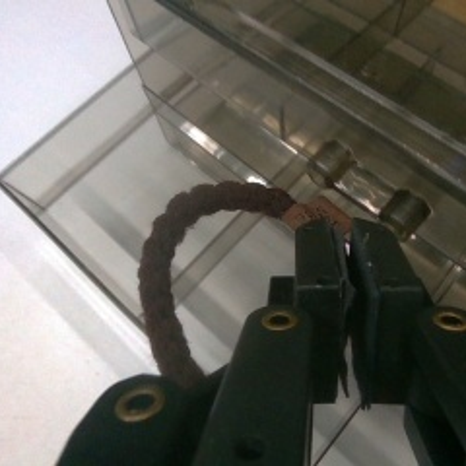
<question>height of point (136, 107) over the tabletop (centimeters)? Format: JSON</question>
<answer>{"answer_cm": 4.7}</answer>
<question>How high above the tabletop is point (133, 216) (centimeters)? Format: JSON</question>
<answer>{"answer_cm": 0.0}</answer>
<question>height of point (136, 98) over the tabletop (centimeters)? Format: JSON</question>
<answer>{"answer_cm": 5.1}</answer>
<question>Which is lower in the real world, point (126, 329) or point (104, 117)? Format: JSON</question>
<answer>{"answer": "point (126, 329)"}</answer>
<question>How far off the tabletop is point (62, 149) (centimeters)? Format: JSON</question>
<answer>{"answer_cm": 5.4}</answer>
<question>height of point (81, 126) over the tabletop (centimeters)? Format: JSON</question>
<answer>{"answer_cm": 5.7}</answer>
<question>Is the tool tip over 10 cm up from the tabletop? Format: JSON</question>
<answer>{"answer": false}</answer>
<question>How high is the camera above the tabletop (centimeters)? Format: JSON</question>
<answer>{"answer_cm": 18.8}</answer>
